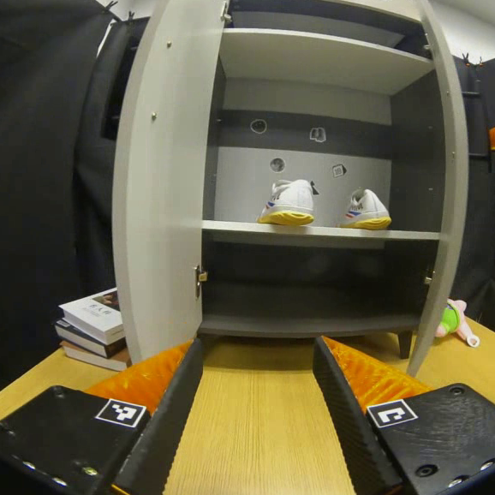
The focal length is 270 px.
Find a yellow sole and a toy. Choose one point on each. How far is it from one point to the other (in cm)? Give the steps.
Yellow sole: at (286, 217), depth: about 41.6 cm
Toy: at (453, 320), depth: about 48.8 cm
Gap across the image: about 48.2 cm
Depth gap = 48.8 - 41.6 = 7.2 cm
Total distance = sqrt(gap across the image^2 + depth gap^2) = sqrt(48.2^2 + 7.2^2) = 48.7 cm
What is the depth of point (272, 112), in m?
0.663
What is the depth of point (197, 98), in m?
0.362
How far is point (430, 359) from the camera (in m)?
0.431
